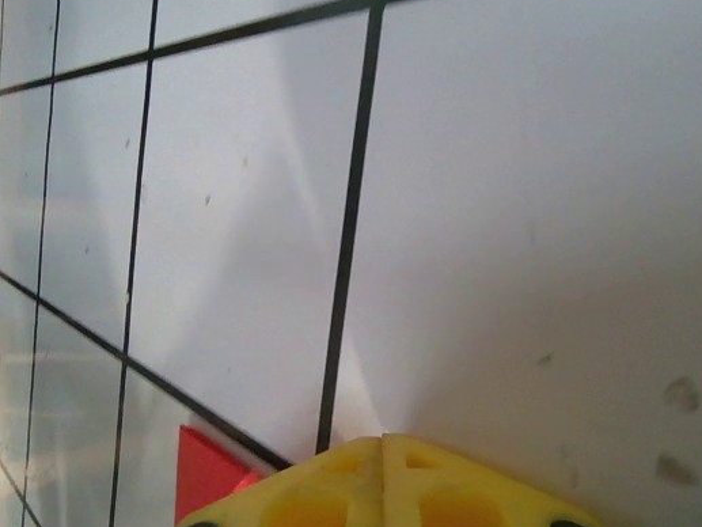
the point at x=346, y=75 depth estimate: 109 millimeters.
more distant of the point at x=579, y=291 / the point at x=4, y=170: The point at x=4, y=170.
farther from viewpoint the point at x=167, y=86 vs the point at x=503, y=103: The point at x=167, y=86.
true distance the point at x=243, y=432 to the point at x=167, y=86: 105 millimeters.
